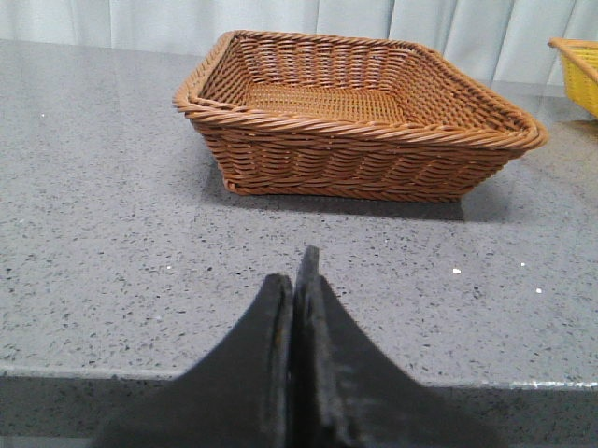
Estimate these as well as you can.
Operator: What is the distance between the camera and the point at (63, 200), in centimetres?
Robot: Looks like 29.3cm.
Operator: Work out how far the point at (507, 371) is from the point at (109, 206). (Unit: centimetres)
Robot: Best guess: 23.9cm.
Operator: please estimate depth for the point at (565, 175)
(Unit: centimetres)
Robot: The camera is 40.6cm from the point at (565, 175).
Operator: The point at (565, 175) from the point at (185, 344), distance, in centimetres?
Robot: Approximately 36.2cm.
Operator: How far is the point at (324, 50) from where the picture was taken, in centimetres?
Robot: Estimated at 55.9cm.
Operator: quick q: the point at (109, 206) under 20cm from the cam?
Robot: No.
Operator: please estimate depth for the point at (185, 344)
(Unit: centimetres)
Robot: I'd say 19.5cm.
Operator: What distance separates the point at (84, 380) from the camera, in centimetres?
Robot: Maybe 17.8cm.
